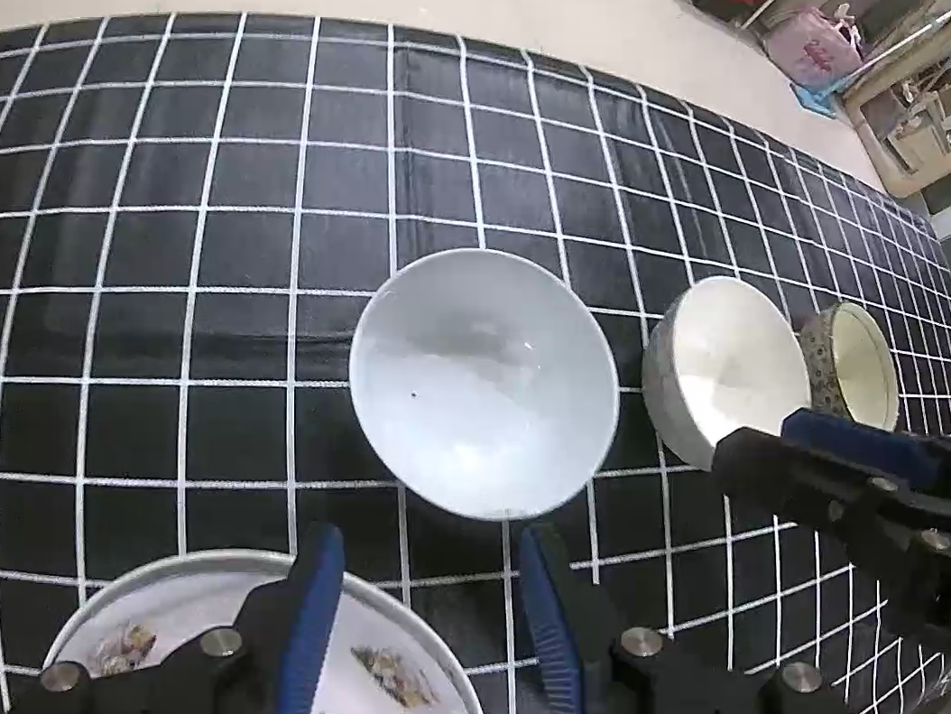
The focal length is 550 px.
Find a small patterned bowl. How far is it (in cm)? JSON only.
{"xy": [862, 368], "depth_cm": 34.7}
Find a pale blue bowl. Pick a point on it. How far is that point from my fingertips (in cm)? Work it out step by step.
Where the fingertips would meet: pixel (426, 535), depth ~ 13.1 cm
Pale blue bowl: pixel (483, 385), depth ~ 27.6 cm
Forward = object depth - fingertip depth = 27.6 - 13.1 = 14.5 cm
Right of the fingertips ~ 2.8 cm
Down from the fingertips ~ -3.7 cm
Total distance = sqrt(forward**2 + right**2 + down**2) = sqrt(14.5**2 + 2.8**2 + (-3.7)**2) = 15.2 cm
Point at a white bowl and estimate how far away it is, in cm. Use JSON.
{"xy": [727, 368], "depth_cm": 32.6}
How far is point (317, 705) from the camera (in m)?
0.207
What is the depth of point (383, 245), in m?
0.294
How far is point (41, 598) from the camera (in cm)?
20.3
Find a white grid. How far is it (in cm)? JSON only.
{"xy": [148, 327], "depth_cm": 24.9}
